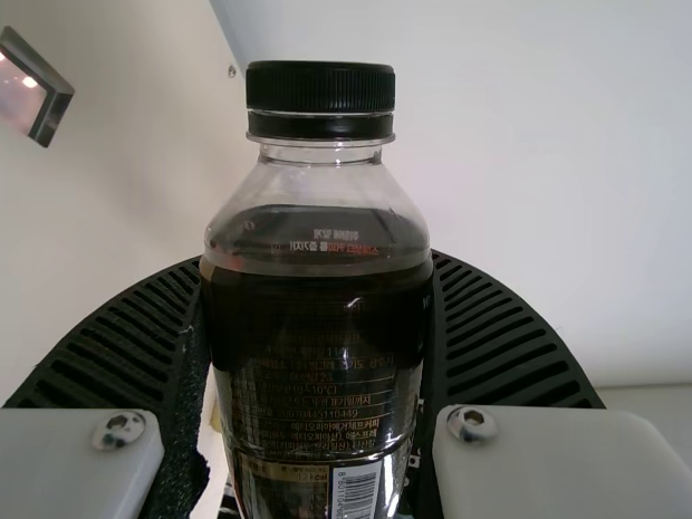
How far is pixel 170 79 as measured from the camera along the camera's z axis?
0.429m

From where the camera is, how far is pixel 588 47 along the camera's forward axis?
1.582ft

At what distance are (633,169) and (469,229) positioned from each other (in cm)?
28.2

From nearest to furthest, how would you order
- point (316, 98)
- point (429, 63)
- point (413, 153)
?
point (316, 98), point (429, 63), point (413, 153)

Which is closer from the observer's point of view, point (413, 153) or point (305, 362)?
point (305, 362)

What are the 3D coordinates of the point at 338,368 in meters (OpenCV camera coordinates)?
(-0.002, 0.025, 0.101)

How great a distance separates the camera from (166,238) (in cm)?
47.7

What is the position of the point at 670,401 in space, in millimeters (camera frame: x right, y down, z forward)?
(1442, 631, 1941)

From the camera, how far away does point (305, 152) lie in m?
0.103

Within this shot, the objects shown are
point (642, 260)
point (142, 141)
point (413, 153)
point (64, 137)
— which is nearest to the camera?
point (64, 137)

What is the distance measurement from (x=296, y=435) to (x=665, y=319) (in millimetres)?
1322

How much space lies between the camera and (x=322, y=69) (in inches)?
3.74

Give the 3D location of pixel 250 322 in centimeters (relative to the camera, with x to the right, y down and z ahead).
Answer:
(-2.2, 1.4, 10.0)

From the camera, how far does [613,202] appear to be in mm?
717

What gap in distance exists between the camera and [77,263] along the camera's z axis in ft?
1.177

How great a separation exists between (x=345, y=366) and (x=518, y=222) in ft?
2.544

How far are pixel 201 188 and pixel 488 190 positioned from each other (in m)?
0.464

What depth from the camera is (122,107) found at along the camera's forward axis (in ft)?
1.230

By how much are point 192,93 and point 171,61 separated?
48 mm

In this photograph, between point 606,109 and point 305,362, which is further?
point 606,109

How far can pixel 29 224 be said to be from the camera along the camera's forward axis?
308 mm

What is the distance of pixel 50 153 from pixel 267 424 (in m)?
0.308

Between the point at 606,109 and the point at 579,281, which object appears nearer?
the point at 606,109
